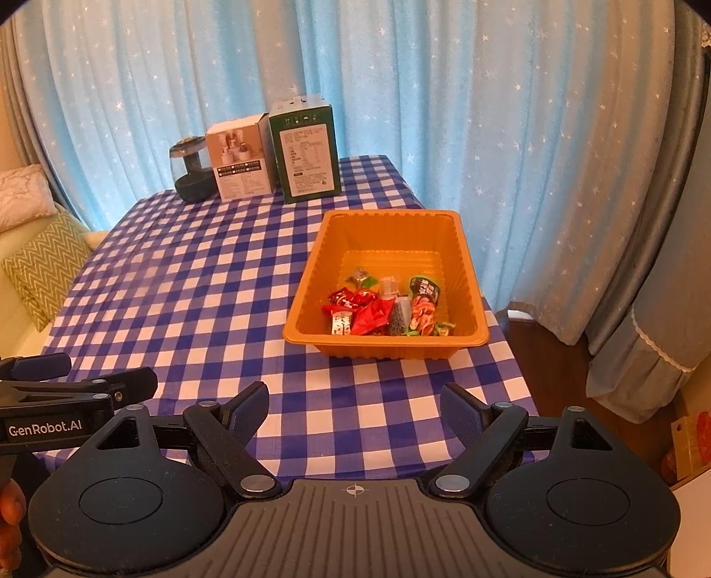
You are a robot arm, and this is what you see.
Estimate how far the spot at pixel column 265, row 528 lies from the spot at pixel column 198, row 287 in the physical scene.
A) 4.7 inches B) 21.1 inches C) 45.0 inches D) 9.9 inches
B
I need to know which is nearer the camera, the spot at pixel column 117, row 154 or the spot at pixel column 251, row 306.
A) the spot at pixel column 251, row 306 B) the spot at pixel column 117, row 154
A
How much more distant than the spot at pixel column 265, row 528 is the spot at pixel column 192, row 235?
A) 38.2 inches B) 62.3 inches C) 23.4 inches D) 101.6 inches
C
Which object lies further away from the lens, the spot at pixel column 198, row 287 or the spot at pixel column 210, row 66?
A) the spot at pixel column 210, row 66 B) the spot at pixel column 198, row 287
A
Distance between the spot at pixel column 117, row 154 and the spot at pixel column 251, row 306 please
A) 77.2 inches B) 44.6 inches
B
Determine the distance from the spot at pixel column 210, row 66 to the spot at pixel column 293, row 82.
A) 23.9 inches B) 5.9 inches C) 11.9 inches
C
I want to know how far the spot at pixel column 293, row 82 is from the camera.
A) 55.8 inches B) 108.1 inches C) 28.8 inches D) 209.4 inches
C
